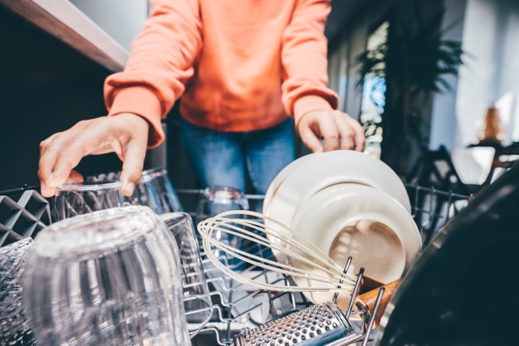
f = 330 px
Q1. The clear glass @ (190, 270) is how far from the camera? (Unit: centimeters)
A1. 39.2

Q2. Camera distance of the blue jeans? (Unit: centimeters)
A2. 87.2

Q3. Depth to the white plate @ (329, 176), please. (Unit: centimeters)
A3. 40.7

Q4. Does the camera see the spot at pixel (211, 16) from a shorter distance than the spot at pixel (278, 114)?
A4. yep

